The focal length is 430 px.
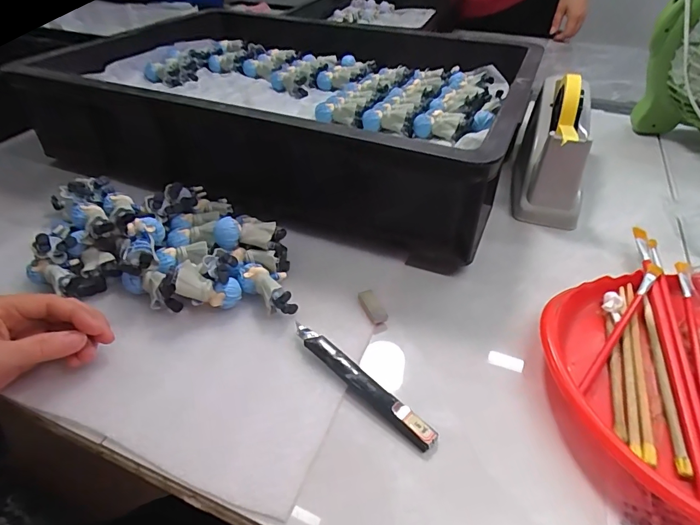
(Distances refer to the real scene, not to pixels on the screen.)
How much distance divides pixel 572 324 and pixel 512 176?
0.790 feet

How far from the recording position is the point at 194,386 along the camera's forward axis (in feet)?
1.092

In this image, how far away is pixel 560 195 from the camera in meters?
0.467

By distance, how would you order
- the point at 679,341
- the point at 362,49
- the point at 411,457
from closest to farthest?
the point at 411,457
the point at 679,341
the point at 362,49

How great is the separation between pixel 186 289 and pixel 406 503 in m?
0.232

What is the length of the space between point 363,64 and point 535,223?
0.373 m

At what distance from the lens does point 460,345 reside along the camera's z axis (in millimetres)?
360

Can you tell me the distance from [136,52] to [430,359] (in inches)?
24.85

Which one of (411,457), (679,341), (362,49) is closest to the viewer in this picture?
(411,457)

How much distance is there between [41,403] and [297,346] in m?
0.186

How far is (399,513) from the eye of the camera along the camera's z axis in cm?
26.4

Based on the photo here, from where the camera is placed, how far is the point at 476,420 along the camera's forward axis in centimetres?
31.1

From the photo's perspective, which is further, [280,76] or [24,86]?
[280,76]

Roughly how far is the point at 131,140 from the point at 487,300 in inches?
17.67

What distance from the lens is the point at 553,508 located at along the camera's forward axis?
0.869 feet

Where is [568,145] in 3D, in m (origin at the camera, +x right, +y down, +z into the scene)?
(0.222, -0.119, 0.433)

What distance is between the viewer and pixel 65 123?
545 millimetres

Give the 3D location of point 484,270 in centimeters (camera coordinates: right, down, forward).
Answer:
(13.2, 0.7, 42.3)

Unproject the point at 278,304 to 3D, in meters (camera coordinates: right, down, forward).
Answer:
(-0.060, 0.035, 0.367)

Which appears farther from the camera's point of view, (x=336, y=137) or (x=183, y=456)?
(x=336, y=137)

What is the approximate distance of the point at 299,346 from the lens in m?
0.352

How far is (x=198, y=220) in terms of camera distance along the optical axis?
448 mm

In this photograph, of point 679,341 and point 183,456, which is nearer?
point 183,456
